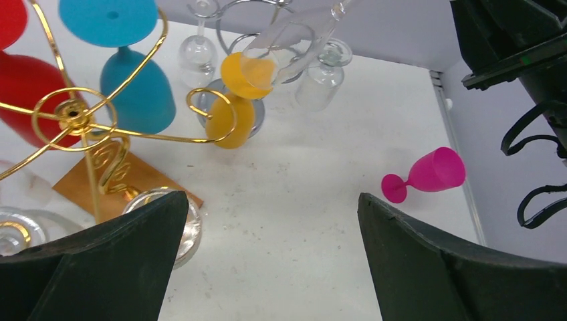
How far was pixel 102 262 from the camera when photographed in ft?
0.261

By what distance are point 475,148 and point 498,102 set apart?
0.136 m

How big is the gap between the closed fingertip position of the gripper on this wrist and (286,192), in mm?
468

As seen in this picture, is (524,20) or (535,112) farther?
(535,112)

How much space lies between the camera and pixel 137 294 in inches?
3.89

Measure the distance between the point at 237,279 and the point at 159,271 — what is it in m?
0.444

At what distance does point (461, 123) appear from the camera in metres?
0.877

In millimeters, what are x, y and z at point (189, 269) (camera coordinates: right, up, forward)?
(-163, -185, 507)

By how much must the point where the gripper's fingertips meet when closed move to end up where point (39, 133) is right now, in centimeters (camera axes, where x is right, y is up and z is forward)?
(-17.9, 4.0, 6.8)

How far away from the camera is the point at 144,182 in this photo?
20.28 inches

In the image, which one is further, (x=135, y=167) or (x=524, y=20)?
(x=135, y=167)

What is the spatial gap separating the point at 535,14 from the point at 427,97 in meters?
0.760

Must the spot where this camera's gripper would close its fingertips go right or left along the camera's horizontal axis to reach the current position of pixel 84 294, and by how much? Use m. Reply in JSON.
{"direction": "left", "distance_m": 0.045}

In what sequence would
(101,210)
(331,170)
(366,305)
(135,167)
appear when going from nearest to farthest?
1. (101,210)
2. (135,167)
3. (366,305)
4. (331,170)

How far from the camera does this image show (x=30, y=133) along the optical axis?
0.989 feet

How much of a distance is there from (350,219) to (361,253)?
76mm

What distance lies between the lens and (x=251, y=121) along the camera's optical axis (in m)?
0.491

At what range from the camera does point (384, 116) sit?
78.0 centimetres

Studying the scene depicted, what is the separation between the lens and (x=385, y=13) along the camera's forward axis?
27.55 inches

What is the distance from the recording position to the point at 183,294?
0.491m

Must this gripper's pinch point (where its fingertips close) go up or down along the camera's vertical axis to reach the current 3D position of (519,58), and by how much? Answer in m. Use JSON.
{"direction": "up", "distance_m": 0.087}

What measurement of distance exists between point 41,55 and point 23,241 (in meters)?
0.538

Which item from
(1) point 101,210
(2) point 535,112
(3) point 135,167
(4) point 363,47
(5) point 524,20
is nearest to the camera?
(5) point 524,20

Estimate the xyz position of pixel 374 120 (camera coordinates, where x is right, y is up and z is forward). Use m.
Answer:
(0.246, 0.117, 0.765)

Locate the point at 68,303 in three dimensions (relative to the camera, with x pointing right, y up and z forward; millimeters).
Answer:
(-50, -33, 67)

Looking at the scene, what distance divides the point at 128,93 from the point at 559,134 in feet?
1.309

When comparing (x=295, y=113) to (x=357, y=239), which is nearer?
(x=357, y=239)
